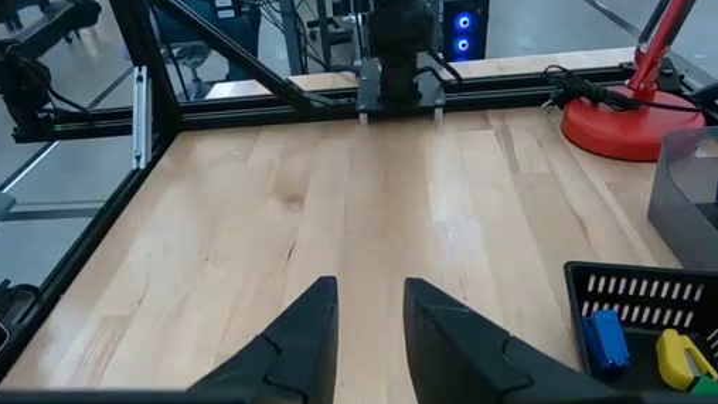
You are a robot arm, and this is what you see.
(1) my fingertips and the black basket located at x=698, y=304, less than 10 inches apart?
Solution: No
